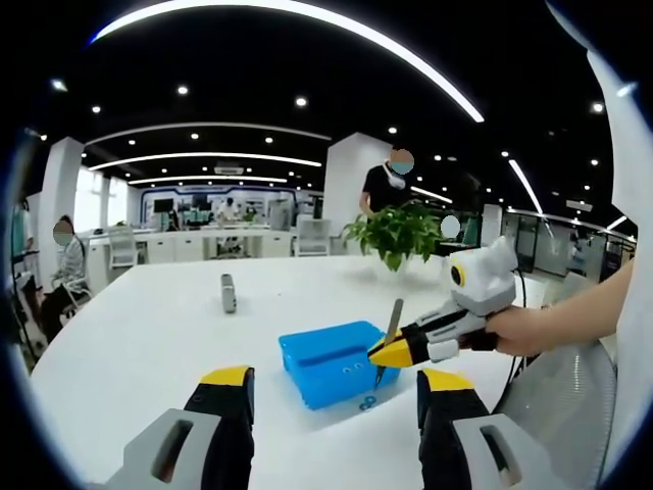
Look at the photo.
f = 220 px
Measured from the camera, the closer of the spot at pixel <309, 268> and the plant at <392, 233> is the plant at <392, 233>.
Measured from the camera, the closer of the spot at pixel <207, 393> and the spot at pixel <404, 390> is the spot at pixel <207, 393>.
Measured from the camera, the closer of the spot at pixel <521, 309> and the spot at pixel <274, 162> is the spot at pixel <521, 309>.
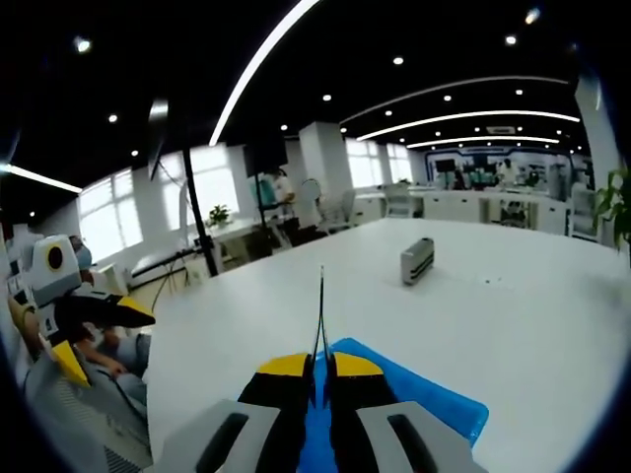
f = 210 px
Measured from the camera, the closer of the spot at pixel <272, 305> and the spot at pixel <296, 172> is the spot at pixel <272, 305>.
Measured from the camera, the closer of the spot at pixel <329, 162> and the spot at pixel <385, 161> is the spot at pixel <329, 162>.
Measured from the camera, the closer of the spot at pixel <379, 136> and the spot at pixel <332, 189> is the spot at pixel <332, 189>.
